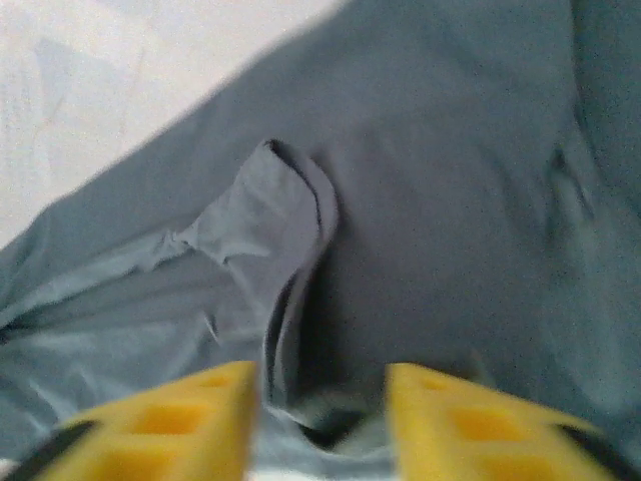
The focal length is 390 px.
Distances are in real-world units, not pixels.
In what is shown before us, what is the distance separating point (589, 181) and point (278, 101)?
170 millimetres

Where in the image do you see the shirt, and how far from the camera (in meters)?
[291,230], 0.227 meters

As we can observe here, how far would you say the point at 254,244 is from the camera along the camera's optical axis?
241mm

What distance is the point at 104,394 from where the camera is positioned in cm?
33.7

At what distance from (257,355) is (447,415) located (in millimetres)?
192

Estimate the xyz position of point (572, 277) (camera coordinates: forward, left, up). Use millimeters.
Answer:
(164, -107, -15)

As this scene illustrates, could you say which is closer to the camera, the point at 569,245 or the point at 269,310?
the point at 569,245

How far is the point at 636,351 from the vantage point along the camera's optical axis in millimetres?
153

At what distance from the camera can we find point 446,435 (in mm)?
61

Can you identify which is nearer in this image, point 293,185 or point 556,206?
point 556,206

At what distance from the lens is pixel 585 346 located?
162 millimetres

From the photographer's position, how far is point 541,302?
170mm

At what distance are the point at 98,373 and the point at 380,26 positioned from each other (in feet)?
1.149

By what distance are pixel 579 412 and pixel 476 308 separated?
0.187ft

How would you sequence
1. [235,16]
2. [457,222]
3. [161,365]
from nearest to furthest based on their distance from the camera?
[457,222], [235,16], [161,365]

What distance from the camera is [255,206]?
24.0cm

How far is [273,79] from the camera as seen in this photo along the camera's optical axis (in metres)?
0.244

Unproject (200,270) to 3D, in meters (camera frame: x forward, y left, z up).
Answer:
(0.276, 0.083, -0.021)
